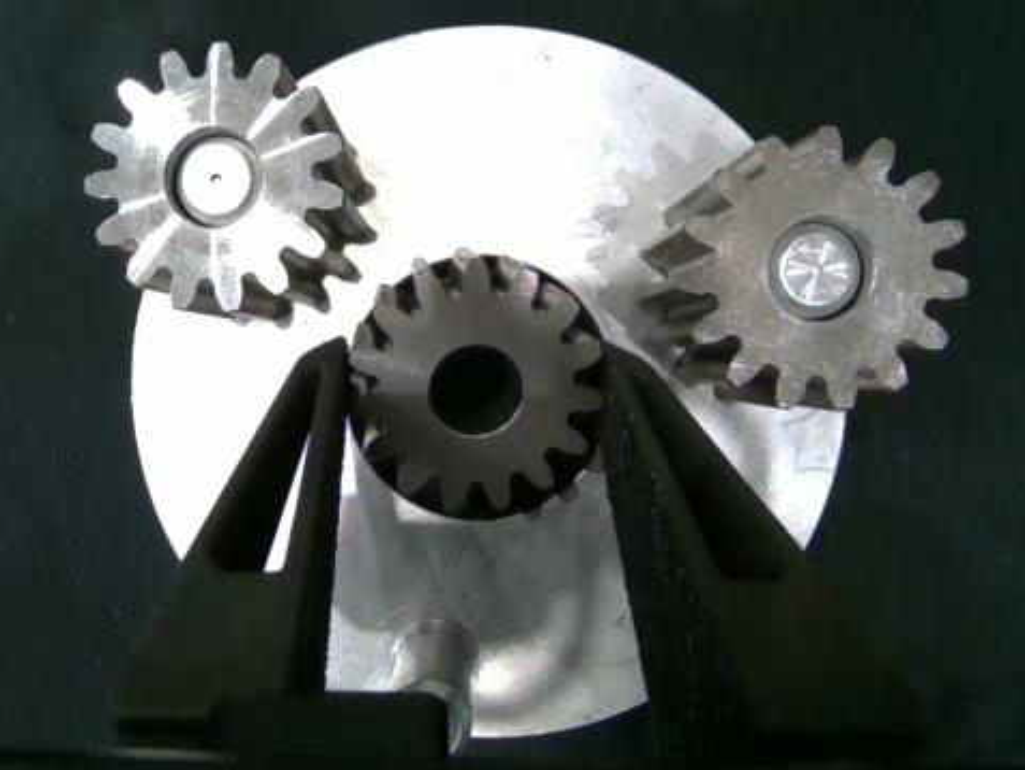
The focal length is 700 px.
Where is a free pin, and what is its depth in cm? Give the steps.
Location: (428, 650)
Opposite edges: (391, 682), (471, 685)
Size in pixels = √((471 − 391)² + (685 − 682)²) = 80 px
Physical size ≈ 1.4 cm
Distance = focal length × physical size / size in pixels = 700 × 1.4 / 80 = 12.2 cm
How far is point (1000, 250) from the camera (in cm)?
13.4
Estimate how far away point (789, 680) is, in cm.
6.6
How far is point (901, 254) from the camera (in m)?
0.10
